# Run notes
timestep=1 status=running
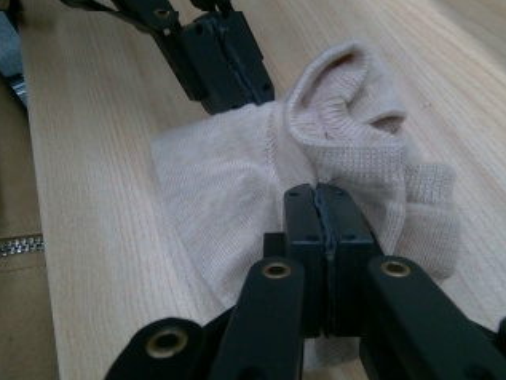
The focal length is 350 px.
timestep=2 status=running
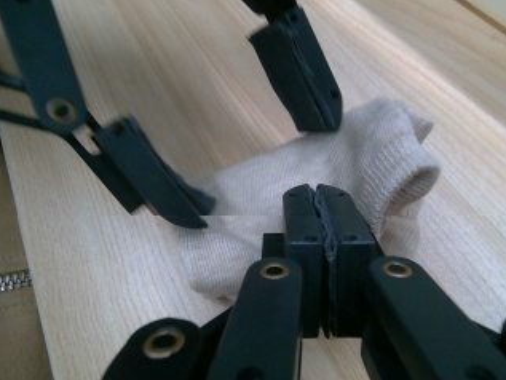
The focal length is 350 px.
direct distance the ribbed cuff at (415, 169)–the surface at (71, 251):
5.2 inches
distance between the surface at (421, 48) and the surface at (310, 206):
5.3 inches
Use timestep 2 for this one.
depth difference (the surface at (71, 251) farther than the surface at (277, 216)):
2.1 inches
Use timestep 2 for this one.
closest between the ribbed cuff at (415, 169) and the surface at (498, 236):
the ribbed cuff at (415, 169)
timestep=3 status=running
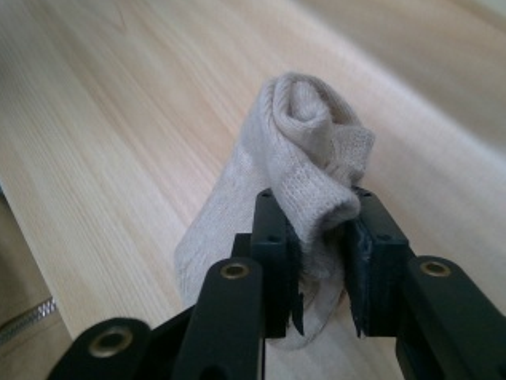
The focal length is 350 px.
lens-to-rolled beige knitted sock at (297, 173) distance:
3.1 inches
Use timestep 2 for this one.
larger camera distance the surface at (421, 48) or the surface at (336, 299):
the surface at (421, 48)
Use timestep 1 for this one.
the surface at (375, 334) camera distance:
2.4 inches
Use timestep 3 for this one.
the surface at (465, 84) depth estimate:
5.1 inches
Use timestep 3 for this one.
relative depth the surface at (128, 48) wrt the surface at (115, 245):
1.2 inches
